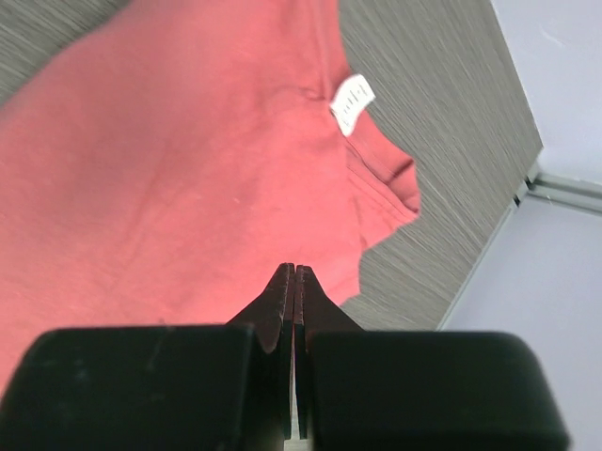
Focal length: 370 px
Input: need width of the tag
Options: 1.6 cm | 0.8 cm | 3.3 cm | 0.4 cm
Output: 3.3 cm
